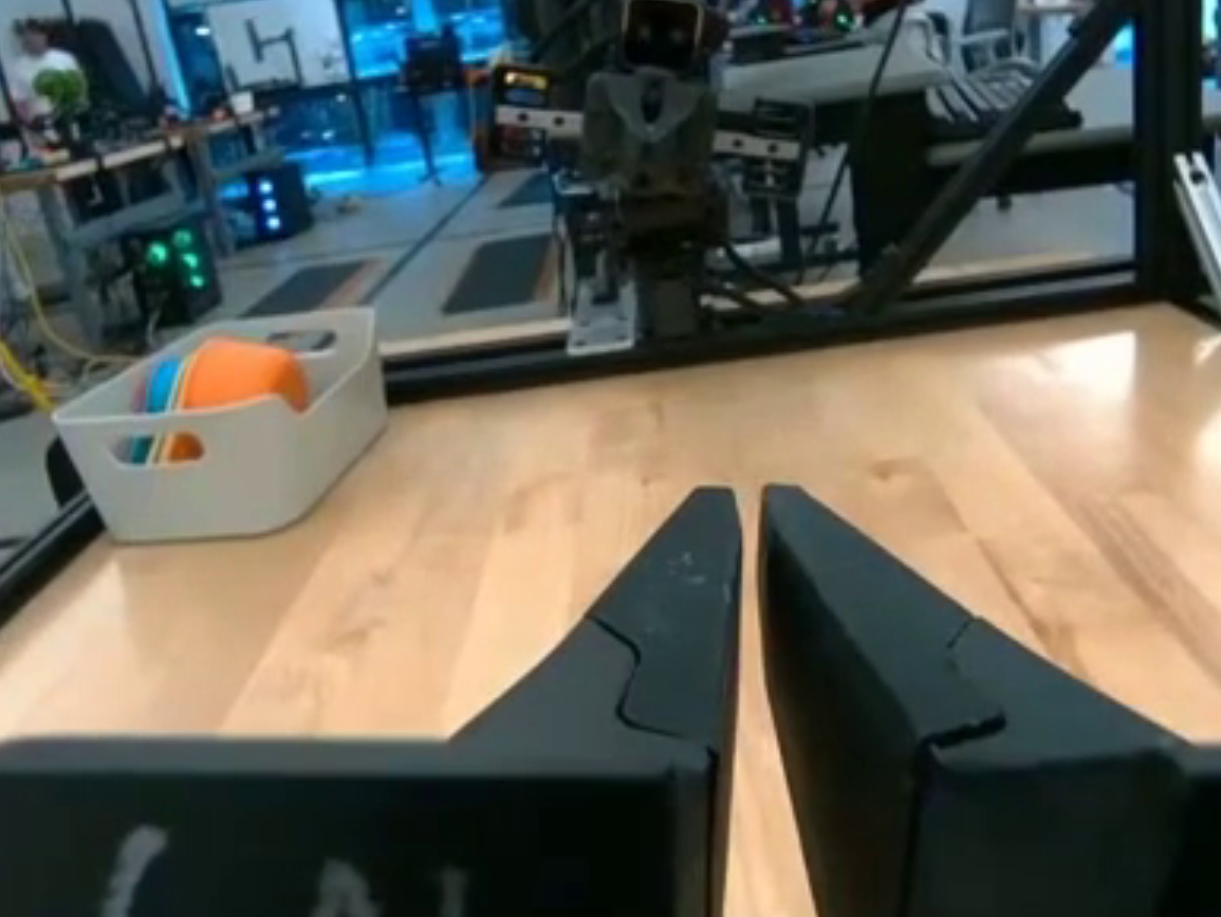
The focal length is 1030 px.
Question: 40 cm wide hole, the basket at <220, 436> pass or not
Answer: yes

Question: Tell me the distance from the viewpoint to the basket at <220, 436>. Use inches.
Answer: approximately 23 in

